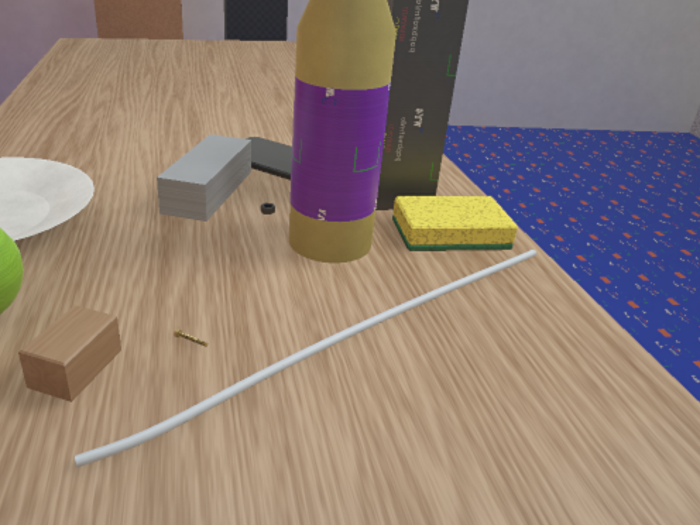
Depth estimate for the sponge at (453, 223), please.
a. 54.2cm
b. 114.7cm
c. 25.6cm
d. 12.1cm
=> a
From the camera's point of view, is the bottle at (342, 79) or the box at (419, 83) farther away?
a. the bottle
b. the box
=> b
Compare the depth of the point at (191, 271) and the point at (103, 350); which is closer to the camera?
a. the point at (103, 350)
b. the point at (191, 271)
=> a
How much distance separates the camera from the point at (6, 219)?
a. 52.3cm
b. 35.1cm
=> a
Can you tell how far the point at (175, 315) is from the camera?
a. 6.1cm
b. 11.7cm
c. 43.2cm
d. 22.5cm
=> c
how far away is the point at (93, 266) from the camera in this shot
a. 47.8cm
b. 263.3cm
c. 84.4cm
d. 149.1cm
=> a
What is the range offset of the point at (304, 153) behind the point at (280, 367)?
a. 4.8cm
b. 1.5cm
c. 2.6cm
d. 8.6cm
=> d
